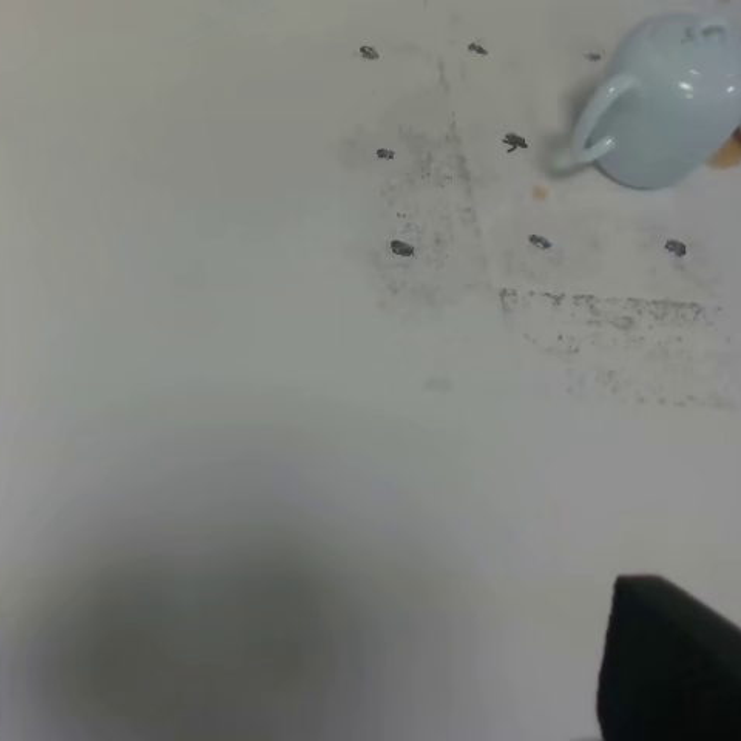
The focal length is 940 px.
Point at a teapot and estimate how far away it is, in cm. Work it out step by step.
Location: (676, 93)
Edges: (609, 69), (729, 135)
Size in pixels = √((729 − 609)² + (135 − 69)²) = 137 px
Actual size ≈ 6.3 cm
Distance = focal length × actual size / size in pixels = 940 × 6.3 / 137 = 43.2 cm
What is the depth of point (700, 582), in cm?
36.1
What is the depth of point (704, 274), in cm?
44.9
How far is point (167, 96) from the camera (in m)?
0.476
